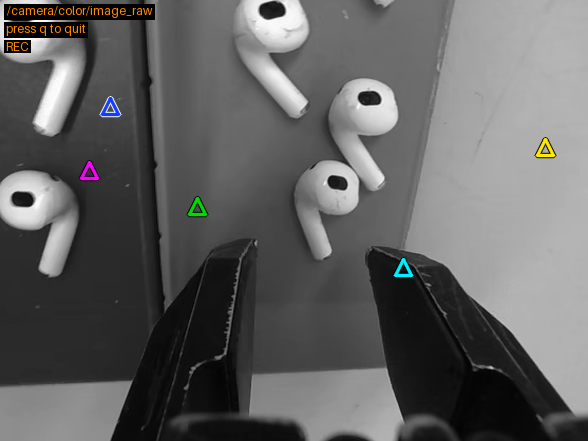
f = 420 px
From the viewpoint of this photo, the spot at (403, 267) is 3.4 inches away.
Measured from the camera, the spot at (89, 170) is 4.0 inches away.
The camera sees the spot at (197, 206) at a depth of 4.4 inches.
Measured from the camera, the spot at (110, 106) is 3.8 inches away.
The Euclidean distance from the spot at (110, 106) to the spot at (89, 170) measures 0.7 inches.
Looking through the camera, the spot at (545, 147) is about 5.1 inches away.
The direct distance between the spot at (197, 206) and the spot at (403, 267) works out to 2.2 inches.
